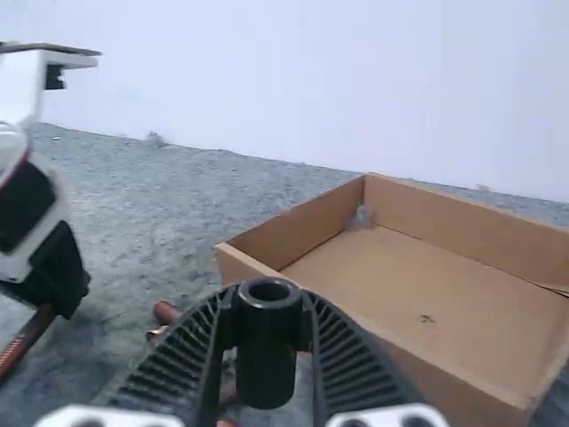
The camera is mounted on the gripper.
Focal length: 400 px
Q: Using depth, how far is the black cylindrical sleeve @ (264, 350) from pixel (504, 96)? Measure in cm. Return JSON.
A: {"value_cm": 34.5}
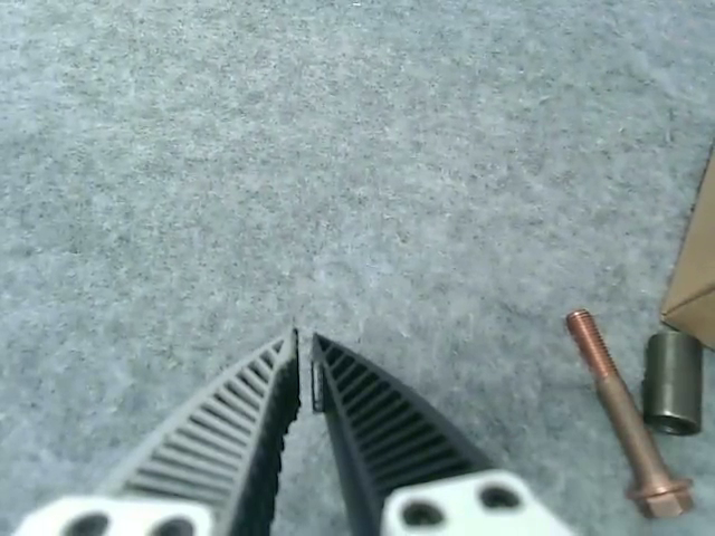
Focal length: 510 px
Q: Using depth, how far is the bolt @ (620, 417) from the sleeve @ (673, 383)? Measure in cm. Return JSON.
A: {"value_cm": 2.2}
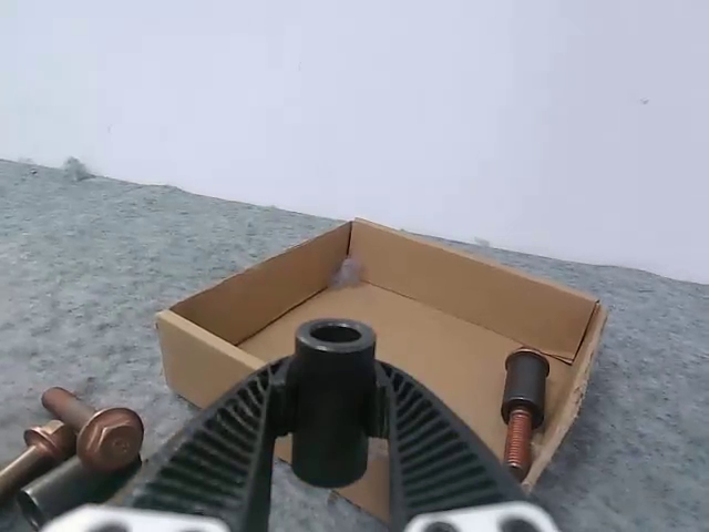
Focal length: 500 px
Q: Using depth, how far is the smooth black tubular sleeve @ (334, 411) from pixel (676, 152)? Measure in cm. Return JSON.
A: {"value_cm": 36.7}
